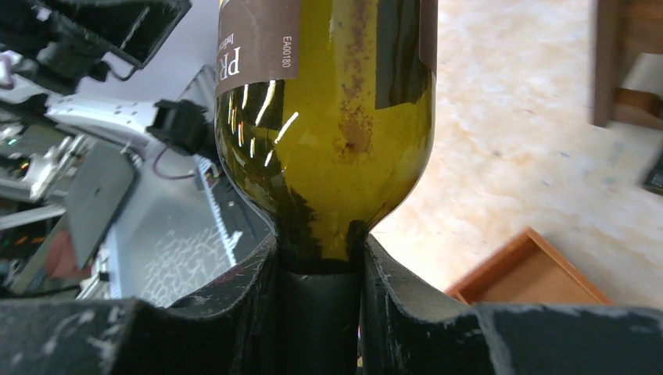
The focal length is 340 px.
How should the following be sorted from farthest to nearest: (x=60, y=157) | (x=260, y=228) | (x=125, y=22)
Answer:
(x=60, y=157), (x=260, y=228), (x=125, y=22)

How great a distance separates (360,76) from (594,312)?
3.01 inches

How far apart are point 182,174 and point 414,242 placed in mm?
579

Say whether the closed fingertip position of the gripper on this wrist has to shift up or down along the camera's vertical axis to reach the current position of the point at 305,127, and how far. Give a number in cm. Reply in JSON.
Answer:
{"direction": "up", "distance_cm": 3.8}

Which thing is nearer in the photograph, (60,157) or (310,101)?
(310,101)

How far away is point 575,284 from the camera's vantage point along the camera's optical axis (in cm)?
30.3

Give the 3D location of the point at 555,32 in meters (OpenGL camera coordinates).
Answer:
(0.253, 0.178, -0.378)

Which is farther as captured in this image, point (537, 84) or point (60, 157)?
point (60, 157)

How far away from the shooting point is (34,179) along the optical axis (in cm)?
131.3

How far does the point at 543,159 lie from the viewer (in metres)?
0.349

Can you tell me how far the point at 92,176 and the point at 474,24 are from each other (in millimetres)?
1173

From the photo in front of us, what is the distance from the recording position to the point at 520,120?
0.374 meters

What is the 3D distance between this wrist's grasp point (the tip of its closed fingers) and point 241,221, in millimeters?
476

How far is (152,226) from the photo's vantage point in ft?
2.571

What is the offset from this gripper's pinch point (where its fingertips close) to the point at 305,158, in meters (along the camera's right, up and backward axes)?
(-0.004, 0.029, 0.053)

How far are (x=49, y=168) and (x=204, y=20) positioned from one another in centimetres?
99.0

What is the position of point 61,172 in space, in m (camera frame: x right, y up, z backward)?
(-1.057, 0.069, -1.304)

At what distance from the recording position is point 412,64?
0.099m

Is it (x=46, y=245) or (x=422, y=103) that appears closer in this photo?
(x=422, y=103)

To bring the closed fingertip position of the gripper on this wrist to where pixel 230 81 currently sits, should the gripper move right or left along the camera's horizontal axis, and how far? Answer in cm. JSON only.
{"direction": "left", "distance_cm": 2.7}

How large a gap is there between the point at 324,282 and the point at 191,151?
1.830ft

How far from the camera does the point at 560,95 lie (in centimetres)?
35.7

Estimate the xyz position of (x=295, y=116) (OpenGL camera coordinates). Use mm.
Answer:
(-10, 20, -95)

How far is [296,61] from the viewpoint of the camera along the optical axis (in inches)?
3.67

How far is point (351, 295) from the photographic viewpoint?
0.256 feet

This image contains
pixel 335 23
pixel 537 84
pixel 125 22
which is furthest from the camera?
pixel 537 84

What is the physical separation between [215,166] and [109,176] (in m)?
0.521
